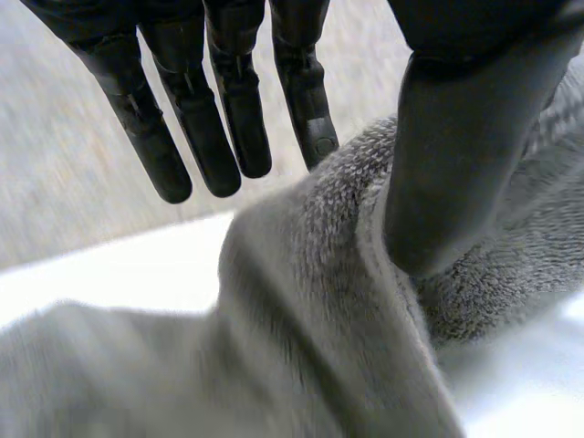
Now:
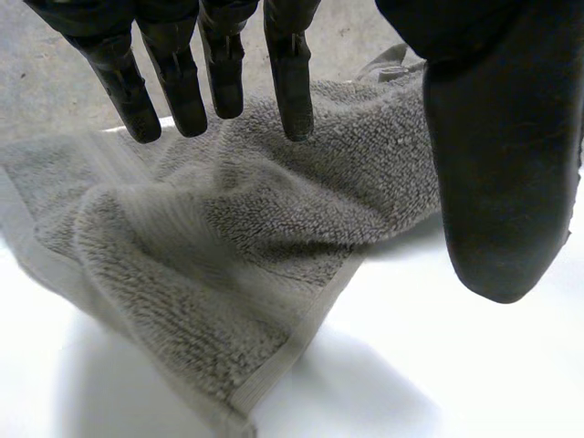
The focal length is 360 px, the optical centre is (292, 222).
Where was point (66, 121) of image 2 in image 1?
[74, 239]
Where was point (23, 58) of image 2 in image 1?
[37, 180]
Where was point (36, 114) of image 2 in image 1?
[44, 234]
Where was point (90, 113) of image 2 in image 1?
[100, 229]
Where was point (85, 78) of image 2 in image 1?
[98, 194]
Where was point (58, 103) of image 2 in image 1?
[68, 221]
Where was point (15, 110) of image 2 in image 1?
[22, 231]
